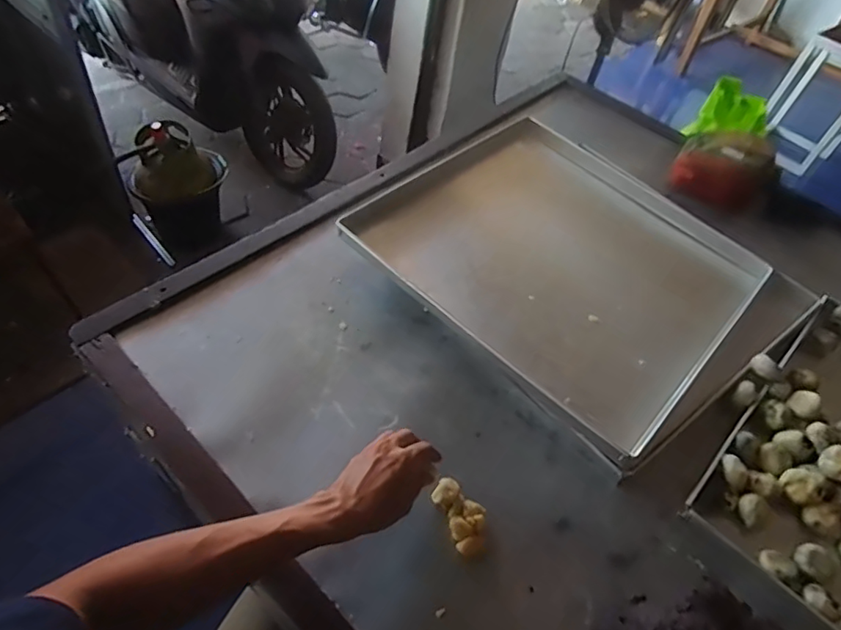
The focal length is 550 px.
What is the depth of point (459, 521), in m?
0.606
